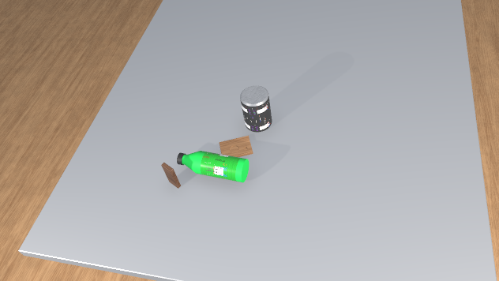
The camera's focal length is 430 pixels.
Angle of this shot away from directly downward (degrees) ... 39
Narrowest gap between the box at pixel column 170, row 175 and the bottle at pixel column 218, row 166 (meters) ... 0.034
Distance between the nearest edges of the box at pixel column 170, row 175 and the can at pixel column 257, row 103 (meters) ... 0.237
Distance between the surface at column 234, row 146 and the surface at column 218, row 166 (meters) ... 0.112
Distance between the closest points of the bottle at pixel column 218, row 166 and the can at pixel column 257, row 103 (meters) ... 0.112
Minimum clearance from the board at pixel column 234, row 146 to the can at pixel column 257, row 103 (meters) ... 0.019
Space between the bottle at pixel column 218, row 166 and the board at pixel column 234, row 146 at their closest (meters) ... 0.012
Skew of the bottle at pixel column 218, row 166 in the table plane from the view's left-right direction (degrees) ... 17
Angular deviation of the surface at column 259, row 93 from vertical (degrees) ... 90
